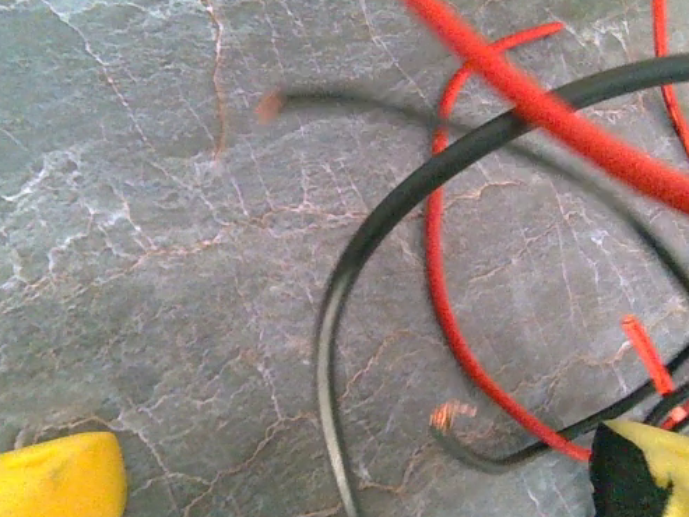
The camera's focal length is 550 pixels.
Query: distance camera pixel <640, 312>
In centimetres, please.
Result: It's 16.0 cm away.
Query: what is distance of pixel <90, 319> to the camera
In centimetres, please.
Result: The camera is 9.8 cm from pixel <90, 319>.
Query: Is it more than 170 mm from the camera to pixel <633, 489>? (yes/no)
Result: No.
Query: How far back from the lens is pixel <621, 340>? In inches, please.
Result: It's 6.1 in away.
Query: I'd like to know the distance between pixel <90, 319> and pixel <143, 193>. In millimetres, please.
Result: Estimated: 25 mm.
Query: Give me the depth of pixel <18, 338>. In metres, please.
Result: I'd estimate 0.093 m.
